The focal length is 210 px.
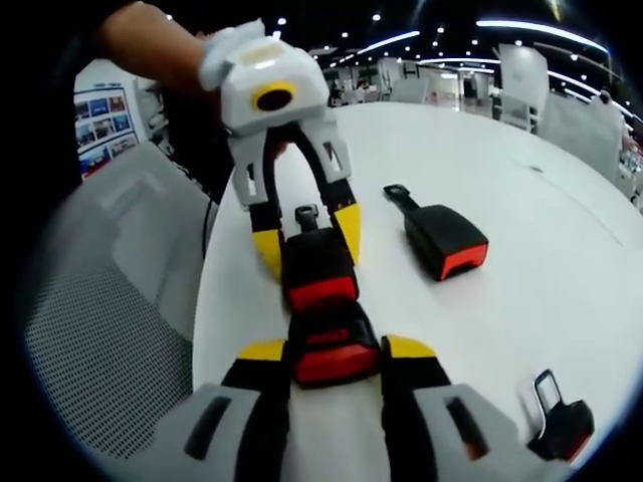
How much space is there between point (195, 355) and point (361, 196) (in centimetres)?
25.7

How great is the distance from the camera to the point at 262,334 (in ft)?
0.48

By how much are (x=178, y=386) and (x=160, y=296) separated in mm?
93

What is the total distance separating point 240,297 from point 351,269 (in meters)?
0.10

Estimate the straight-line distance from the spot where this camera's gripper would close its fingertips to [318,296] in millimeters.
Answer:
33

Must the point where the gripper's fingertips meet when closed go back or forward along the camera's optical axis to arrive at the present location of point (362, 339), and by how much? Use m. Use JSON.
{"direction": "back", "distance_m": 0.022}

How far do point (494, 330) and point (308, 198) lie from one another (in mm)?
265

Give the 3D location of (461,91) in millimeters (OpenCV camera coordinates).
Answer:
(3515, -4106, 3650)

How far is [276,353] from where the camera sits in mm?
90

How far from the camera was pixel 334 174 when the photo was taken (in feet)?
0.53

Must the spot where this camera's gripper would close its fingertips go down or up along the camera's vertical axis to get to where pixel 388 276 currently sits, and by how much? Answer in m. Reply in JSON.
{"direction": "up", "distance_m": 0.038}

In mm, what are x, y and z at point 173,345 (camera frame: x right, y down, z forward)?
(-152, 97, 149)

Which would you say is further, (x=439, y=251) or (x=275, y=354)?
(x=439, y=251)

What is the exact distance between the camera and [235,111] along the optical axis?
0.10 meters

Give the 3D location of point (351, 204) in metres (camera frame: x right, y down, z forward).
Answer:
(0.018, -0.034, 0.166)

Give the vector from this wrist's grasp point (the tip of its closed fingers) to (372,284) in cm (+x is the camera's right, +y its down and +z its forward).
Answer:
(3.0, -3.2, 3.7)

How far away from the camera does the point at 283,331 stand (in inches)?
5.72

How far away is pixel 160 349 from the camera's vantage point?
0.436ft

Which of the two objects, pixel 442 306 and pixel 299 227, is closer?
pixel 442 306

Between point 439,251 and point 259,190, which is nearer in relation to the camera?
point 439,251

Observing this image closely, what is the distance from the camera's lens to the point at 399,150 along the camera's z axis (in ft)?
1.27

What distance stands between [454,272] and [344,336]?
0.334 ft

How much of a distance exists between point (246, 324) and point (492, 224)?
0.26 metres

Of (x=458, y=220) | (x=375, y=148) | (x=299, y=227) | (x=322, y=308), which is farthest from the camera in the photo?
(x=375, y=148)

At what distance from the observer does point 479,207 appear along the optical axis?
208mm

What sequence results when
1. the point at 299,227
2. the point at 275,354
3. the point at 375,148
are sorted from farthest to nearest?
the point at 375,148, the point at 299,227, the point at 275,354

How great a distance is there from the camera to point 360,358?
0.10 metres
